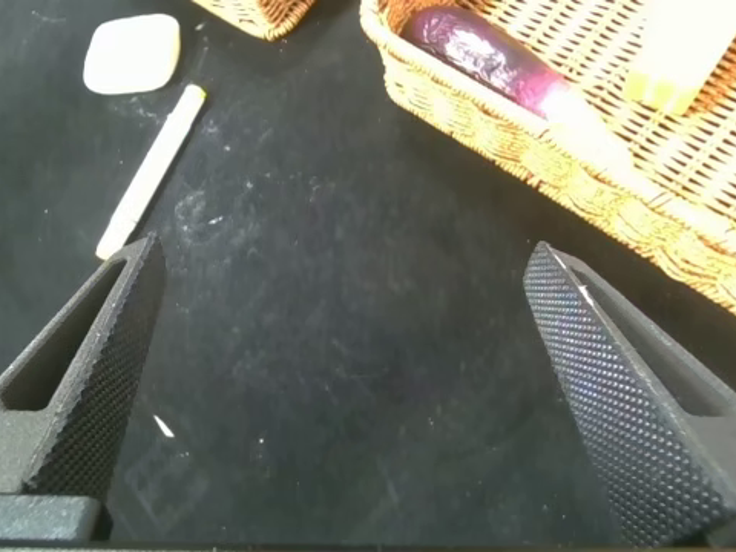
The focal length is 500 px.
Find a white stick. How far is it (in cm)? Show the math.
Pixel: (163, 152)
Opposite edges: (103, 258), (198, 88)
Apparent size = √((198 − 103)² + (258 − 88)²) = 195 px
True size ≈ 15.5 cm
Depth = focal length × true size / apparent size = 500 × 15.5 / 195 = 39.7 cm
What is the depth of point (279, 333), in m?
0.328
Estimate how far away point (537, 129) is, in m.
0.228
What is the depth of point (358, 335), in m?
0.309
